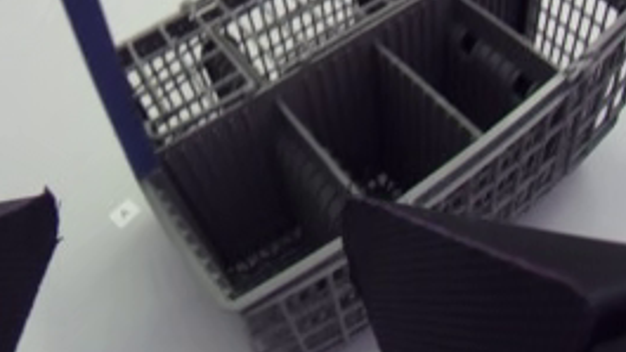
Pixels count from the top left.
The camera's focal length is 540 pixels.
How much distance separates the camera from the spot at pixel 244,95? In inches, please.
Its depth is about 8.5 inches.
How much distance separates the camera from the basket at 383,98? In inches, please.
Its depth is about 9.8 inches.
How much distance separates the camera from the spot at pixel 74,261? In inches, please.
Its depth is about 12.3 inches.
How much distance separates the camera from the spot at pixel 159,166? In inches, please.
Its depth is about 7.9 inches.
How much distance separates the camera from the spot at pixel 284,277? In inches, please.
Its depth is about 7.2 inches.
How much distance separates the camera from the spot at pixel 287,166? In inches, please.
Its depth is about 9.3 inches.
